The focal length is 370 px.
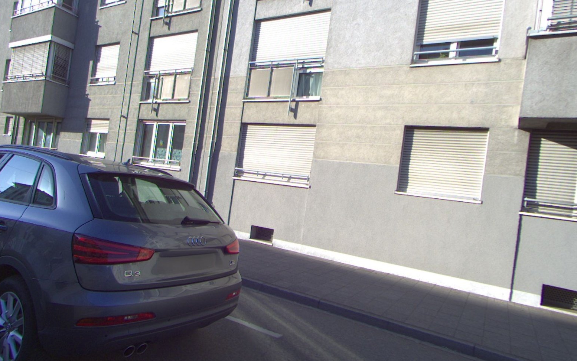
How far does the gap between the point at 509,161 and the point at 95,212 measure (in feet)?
22.5

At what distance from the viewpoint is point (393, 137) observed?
7809 millimetres

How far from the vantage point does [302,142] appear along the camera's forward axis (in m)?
9.07

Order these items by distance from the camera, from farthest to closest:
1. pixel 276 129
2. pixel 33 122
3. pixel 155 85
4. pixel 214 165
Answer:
pixel 33 122 > pixel 155 85 > pixel 214 165 > pixel 276 129

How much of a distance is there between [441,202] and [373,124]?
214 centimetres

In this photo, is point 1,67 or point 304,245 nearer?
point 304,245

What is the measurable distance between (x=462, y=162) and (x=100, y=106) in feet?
40.0

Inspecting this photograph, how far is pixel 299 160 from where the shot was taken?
29.7 ft

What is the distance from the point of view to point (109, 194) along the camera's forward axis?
93.1 inches

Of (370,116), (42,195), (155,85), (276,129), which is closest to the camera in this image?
(42,195)

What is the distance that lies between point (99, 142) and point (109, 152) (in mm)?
1044

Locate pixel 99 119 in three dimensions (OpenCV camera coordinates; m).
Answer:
(-7.02, -2.18, 13.53)

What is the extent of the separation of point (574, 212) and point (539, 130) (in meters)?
1.46

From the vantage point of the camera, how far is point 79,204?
2516mm

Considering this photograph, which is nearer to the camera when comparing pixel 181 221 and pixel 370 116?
pixel 181 221

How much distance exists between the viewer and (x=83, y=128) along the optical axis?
45.3ft

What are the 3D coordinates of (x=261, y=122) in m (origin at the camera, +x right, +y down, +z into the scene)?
(-0.72, -1.46, 9.63)

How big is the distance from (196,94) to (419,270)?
7696 millimetres

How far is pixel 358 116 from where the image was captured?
8.28 m

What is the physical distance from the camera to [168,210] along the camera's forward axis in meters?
3.06

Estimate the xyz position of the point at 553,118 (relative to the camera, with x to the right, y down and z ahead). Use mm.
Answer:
(4092, -914, 5746)

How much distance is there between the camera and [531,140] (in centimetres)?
662

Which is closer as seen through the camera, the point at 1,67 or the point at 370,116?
the point at 370,116
